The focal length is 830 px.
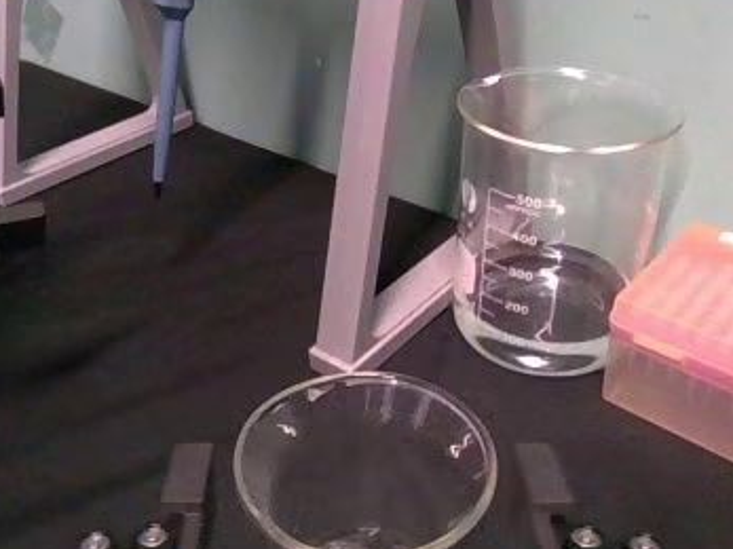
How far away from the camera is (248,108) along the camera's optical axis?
0.58 metres

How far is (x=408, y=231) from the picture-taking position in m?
0.49

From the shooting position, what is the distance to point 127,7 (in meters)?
0.55

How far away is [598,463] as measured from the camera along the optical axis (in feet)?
1.12

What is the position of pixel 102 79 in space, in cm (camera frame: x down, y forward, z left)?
(-16.7, 68.9, 22.5)

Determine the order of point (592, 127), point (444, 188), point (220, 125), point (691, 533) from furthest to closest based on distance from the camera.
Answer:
point (220, 125) > point (444, 188) > point (592, 127) > point (691, 533)

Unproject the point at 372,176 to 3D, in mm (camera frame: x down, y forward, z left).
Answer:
(-41, 339, -2)

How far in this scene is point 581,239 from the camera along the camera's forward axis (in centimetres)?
34.4

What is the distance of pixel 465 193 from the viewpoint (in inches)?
14.35

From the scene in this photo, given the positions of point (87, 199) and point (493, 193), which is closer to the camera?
point (493, 193)

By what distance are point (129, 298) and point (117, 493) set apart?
5.19 inches

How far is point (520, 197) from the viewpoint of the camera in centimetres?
33.6

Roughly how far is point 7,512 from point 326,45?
1.065 feet

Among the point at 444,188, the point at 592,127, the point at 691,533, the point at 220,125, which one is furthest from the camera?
the point at 220,125

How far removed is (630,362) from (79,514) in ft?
0.75

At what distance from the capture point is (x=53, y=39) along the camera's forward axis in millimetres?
710

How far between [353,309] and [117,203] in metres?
0.22

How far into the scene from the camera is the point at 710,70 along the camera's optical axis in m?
0.37

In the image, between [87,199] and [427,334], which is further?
[87,199]

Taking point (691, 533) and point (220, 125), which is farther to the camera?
point (220, 125)

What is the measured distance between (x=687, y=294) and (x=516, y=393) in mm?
83

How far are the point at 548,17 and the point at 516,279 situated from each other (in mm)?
140

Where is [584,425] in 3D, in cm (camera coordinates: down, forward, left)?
(6.3, 35.9, -9.1)
